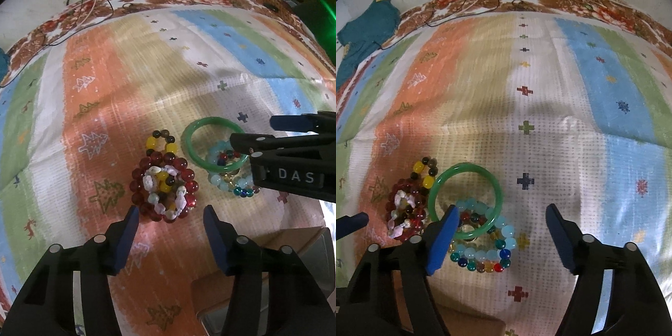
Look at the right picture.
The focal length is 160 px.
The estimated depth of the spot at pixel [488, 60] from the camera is 21.1 cm.
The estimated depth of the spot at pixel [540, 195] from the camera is 14.4 cm.
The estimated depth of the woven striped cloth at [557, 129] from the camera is 15.5 cm.
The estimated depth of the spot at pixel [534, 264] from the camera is 12.6 cm.
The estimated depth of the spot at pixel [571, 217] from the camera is 13.4 cm.
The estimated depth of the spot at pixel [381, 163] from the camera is 17.8 cm.
